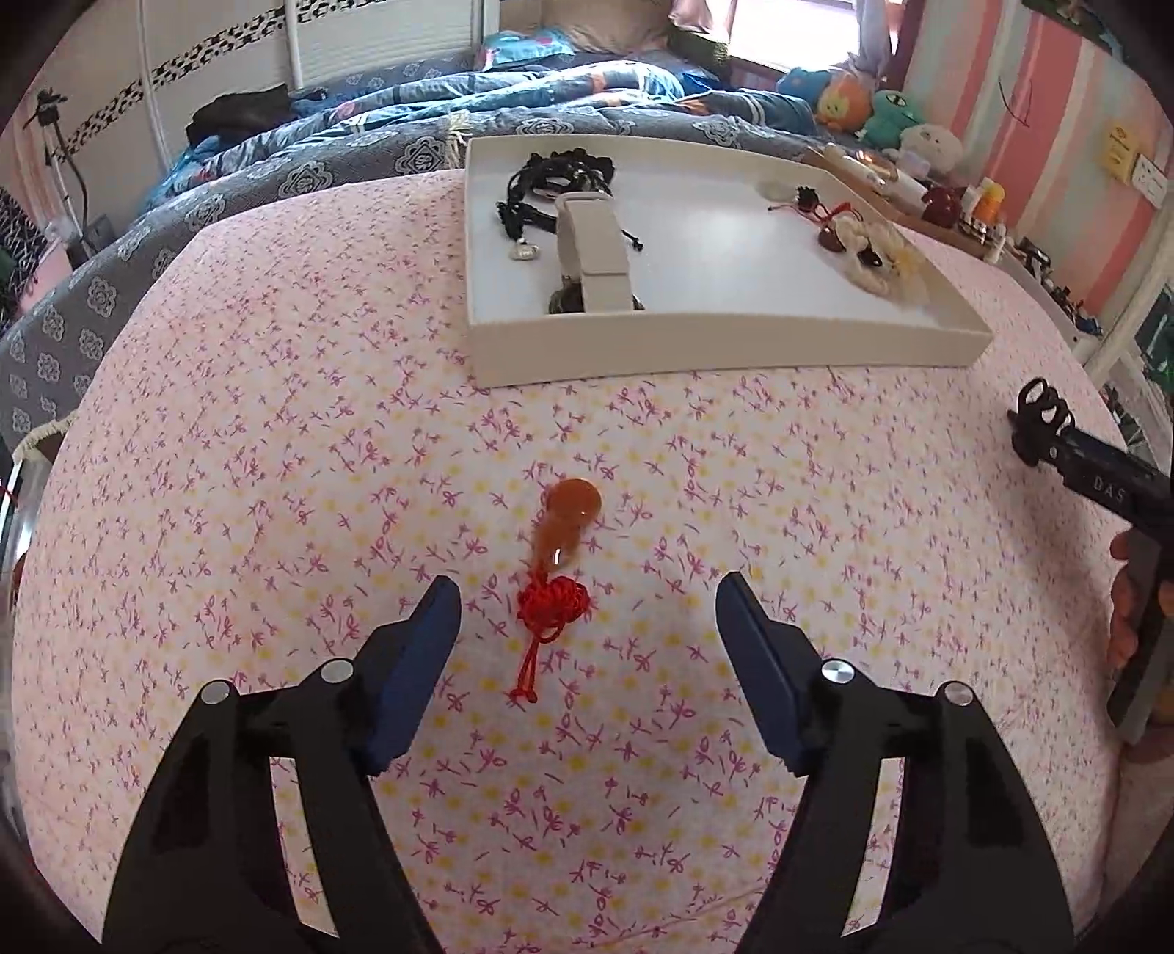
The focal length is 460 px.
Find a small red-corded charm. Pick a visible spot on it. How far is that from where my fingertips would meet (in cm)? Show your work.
Where the fingertips would meet: pixel (585, 586), depth ≈ 13.1 cm
Small red-corded charm: pixel (548, 604), depth ≈ 12.1 cm
Ahead = object depth - fingertip depth = 12.1 - 13.1 = -1.0 cm
Right of the fingertips ≈ -1.0 cm
Down from the fingertips ≈ 0.3 cm
Distance = √(ahead² + right² + down²) = √((-1.0)² + (-1.0)² + 0.3²) = 1.4 cm
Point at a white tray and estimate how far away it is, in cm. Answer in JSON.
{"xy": [735, 282], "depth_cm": 23.3}
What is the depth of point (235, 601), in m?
0.117
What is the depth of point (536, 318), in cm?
15.0
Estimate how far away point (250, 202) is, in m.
0.419
